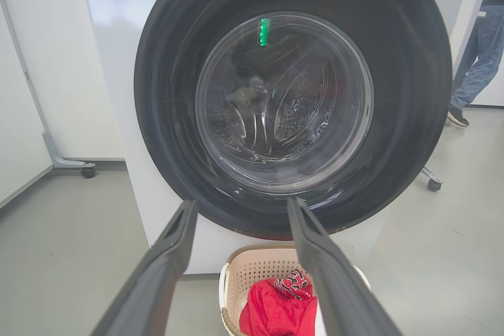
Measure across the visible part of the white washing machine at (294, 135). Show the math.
Actual size ≈ 55.0 cm
Opposite edges: (121, 135), (439, 135)
Size in pixels = 439 - 121 = 318 px
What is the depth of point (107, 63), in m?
0.39
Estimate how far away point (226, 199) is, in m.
0.48
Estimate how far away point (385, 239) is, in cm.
80.5
